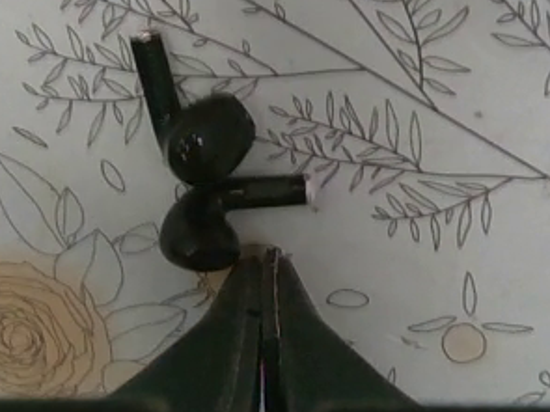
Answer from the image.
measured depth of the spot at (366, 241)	14.8 centimetres
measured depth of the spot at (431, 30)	13.2 centimetres
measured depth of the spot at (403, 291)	15.0 centimetres
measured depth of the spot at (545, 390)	15.4 centimetres
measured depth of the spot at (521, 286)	14.6 centimetres
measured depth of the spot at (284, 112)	14.1 centimetres
